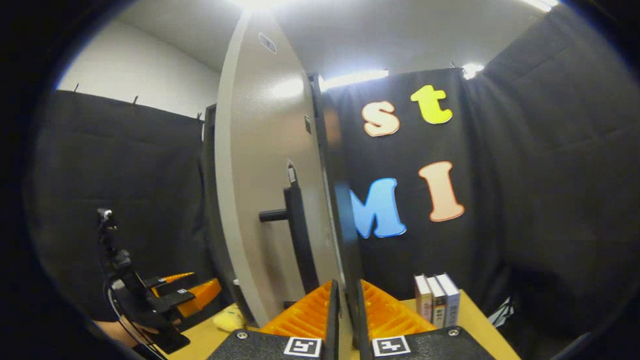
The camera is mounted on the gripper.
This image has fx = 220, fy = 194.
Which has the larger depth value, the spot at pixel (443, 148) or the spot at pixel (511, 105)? The spot at pixel (443, 148)
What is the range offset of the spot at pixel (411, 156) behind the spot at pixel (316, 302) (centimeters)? Approx. 87.6 centimetres
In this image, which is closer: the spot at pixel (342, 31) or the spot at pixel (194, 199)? The spot at pixel (194, 199)
